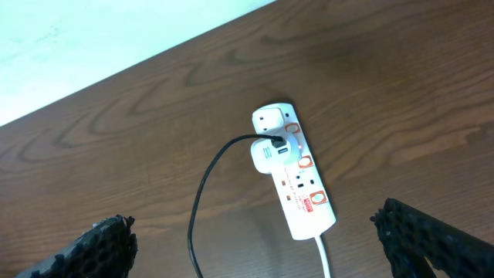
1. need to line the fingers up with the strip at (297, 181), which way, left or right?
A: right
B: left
A
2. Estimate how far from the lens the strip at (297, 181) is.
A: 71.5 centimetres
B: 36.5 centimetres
B
